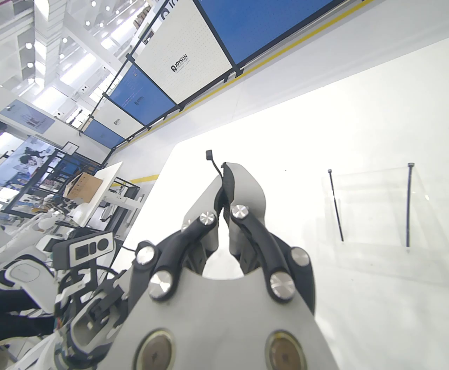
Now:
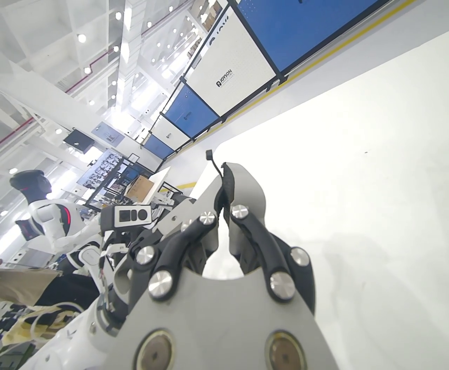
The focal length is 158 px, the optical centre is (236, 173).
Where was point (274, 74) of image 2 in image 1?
[230, 66]
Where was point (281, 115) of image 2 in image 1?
[233, 124]
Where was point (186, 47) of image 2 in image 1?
[131, 13]
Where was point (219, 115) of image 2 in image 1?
[176, 102]
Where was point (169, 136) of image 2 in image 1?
[117, 123]
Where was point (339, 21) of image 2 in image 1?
[290, 22]
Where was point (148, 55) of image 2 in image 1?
[79, 15]
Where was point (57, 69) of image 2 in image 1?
out of view
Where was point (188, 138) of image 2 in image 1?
[142, 125]
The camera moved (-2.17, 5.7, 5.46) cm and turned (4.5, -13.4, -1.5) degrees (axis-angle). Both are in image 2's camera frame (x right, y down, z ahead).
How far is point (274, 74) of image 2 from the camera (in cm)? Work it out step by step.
In image 1: (230, 66)
Lens distortion: small
Without the rotation = (230, 66) rotated by (-4.5, 13.4, 1.5) degrees = (269, 82)
Parallax in y = 82 - 74 = 8 px, too small to triangulate
Depth ≈ 216.8 cm
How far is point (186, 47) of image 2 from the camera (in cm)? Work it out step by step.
In image 1: (131, 13)
Lens distortion: small
Without the rotation = (131, 13) rotated by (-4.5, 13.4, 1.5) degrees = (186, 49)
Parallax in y = 49 - 47 = 2 px, too small to triangulate
Depth ≈ 460.3 cm
